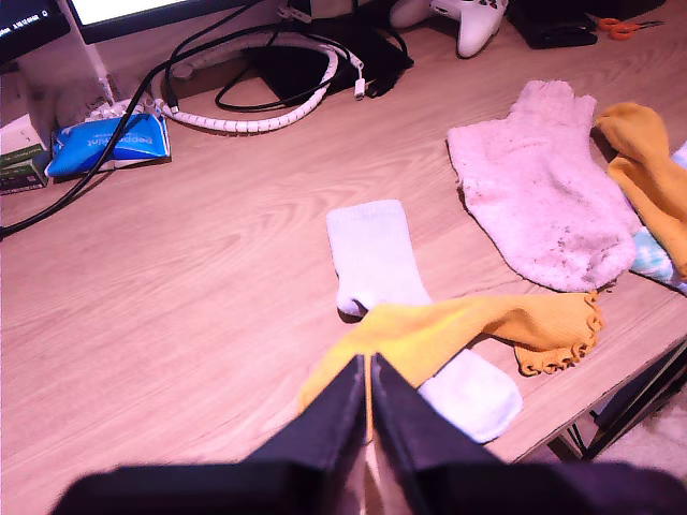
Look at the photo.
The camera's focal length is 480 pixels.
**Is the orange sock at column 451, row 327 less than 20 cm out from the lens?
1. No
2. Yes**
1

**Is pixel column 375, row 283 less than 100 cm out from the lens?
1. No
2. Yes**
2

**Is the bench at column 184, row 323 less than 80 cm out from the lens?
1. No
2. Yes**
2

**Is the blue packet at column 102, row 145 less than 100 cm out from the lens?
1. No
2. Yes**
2

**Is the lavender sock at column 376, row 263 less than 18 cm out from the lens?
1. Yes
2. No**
2

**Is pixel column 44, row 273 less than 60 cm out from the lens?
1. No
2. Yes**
2

